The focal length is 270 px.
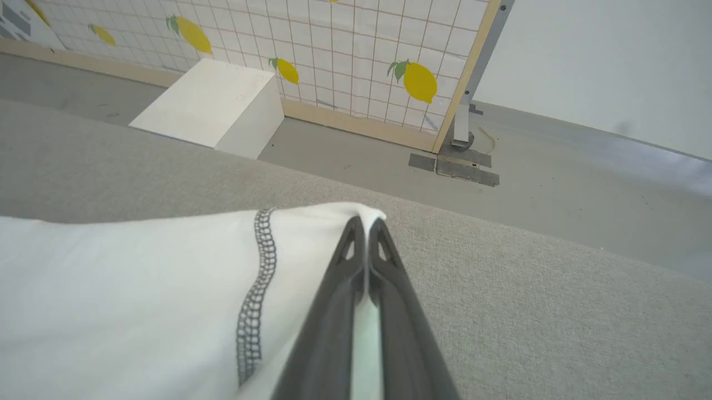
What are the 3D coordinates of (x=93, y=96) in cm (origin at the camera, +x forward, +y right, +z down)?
(88.0, -87.5, -34.4)

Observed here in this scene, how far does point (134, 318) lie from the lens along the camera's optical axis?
0.163m

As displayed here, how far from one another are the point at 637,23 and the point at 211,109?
98.8cm

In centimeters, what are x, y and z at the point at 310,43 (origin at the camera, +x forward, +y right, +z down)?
(63.8, -10.5, -36.5)

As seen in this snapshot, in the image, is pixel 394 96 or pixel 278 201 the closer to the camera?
pixel 278 201

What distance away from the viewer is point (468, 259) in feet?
0.739

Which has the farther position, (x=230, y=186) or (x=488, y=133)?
(x=488, y=133)

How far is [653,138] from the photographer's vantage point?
754 mm

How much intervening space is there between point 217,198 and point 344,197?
11.5 cm

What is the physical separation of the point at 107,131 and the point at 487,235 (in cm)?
40.9

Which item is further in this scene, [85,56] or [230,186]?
[85,56]

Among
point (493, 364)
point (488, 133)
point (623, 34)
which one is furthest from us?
point (488, 133)

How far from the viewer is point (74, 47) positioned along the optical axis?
86.2cm

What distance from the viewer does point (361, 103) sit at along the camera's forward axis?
0.729 meters

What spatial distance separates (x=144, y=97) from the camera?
882 mm

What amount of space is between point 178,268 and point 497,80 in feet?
2.850

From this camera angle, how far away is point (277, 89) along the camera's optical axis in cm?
76.8

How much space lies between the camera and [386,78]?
65.2cm

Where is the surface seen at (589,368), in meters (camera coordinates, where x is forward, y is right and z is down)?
(0.180, 0.161, 0.117)

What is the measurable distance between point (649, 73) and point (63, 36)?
1.710 metres

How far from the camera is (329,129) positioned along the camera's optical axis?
84.0 cm

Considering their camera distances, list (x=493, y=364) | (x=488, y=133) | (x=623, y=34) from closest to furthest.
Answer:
(x=493, y=364)
(x=623, y=34)
(x=488, y=133)

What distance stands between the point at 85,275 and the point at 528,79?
0.941 m
